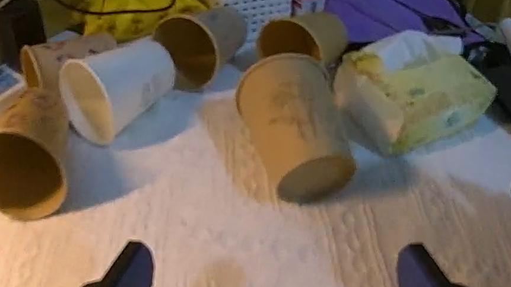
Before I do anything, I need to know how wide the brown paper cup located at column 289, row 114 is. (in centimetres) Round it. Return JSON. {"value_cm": 6}
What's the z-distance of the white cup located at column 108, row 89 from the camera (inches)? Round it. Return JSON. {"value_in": 9}
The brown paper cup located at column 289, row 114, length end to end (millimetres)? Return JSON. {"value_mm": 98}
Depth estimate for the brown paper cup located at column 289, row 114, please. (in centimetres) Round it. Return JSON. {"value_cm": 22}
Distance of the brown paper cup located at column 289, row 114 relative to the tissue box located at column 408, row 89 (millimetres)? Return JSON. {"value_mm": 101}
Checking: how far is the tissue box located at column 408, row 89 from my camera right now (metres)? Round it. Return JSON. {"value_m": 0.25}
